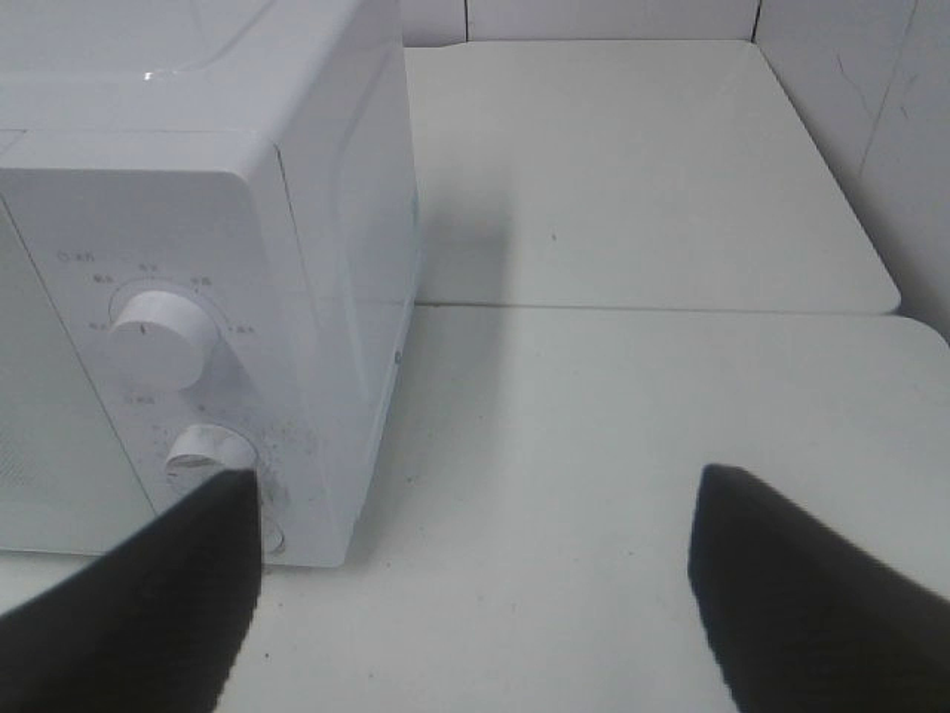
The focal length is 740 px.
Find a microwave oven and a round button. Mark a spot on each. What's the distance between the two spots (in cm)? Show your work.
Microwave oven: pixel (210, 204), depth ≈ 26.5 cm
Round button: pixel (164, 337), depth ≈ 28.3 cm
Offset across the image ≈ 5.3 cm
Depth offset = 28.3 - 26.5 = 1.8 cm
Straight-line distance = √(offset across the image² + depth offset²) = √(5.3² + 1.8²) = 5.6 cm
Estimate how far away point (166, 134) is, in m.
0.278
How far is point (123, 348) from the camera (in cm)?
28.7
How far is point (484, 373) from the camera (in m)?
0.549
